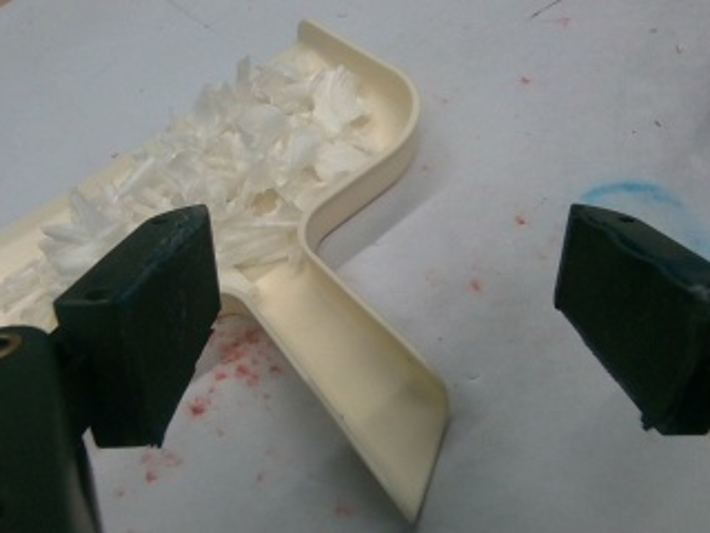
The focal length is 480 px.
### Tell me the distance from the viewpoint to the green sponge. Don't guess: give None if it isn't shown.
None

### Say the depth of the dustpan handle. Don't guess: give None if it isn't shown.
Around 14.2 cm.

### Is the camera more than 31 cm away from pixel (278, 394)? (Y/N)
N.

